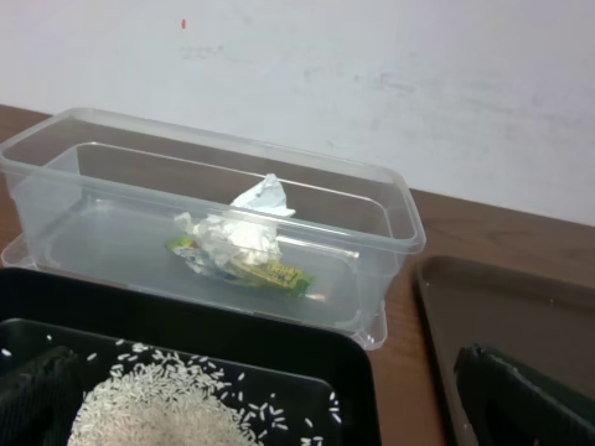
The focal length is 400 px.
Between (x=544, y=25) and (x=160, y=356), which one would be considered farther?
(x=544, y=25)

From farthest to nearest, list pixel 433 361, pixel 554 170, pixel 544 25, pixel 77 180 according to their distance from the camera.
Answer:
pixel 554 170 > pixel 544 25 > pixel 433 361 > pixel 77 180

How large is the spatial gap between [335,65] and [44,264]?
1.408 ft

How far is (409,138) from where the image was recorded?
59.5cm

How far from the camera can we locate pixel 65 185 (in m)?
0.26

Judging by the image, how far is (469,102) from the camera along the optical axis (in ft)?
1.86

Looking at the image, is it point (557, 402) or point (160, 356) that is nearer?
point (557, 402)

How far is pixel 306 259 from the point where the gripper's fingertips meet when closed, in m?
0.19

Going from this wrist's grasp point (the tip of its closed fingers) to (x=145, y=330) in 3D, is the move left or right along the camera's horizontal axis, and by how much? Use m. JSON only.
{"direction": "left", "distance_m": 0.101}

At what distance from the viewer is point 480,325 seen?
1.258ft

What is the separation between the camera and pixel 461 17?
20.37 inches

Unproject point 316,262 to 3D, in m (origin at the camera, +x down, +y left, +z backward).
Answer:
(0.028, -0.013, -0.288)

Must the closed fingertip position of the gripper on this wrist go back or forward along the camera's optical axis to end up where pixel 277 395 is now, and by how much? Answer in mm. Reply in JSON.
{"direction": "forward", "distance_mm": 177}

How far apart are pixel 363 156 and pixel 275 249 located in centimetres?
36.7

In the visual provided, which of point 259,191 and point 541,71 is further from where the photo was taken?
point 541,71

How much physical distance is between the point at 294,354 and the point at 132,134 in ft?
0.85

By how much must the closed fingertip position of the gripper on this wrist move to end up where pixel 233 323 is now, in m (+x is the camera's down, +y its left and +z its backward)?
(0.036, 0.036, -0.182)

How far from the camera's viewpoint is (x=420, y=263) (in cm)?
43.5

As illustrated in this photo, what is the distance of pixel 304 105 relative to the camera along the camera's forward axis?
0.58 metres

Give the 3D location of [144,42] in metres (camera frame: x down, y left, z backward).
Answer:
(-0.252, 0.215, -0.546)

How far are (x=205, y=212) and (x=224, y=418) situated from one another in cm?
13.3

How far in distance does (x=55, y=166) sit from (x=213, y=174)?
5.65 inches

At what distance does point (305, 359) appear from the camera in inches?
11.26

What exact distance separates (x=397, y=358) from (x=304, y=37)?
0.42 meters

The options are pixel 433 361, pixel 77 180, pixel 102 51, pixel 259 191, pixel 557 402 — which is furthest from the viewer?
pixel 102 51

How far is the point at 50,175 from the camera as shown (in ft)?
0.85

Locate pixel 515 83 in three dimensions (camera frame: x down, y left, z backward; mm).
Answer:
(-184, -286, -552)
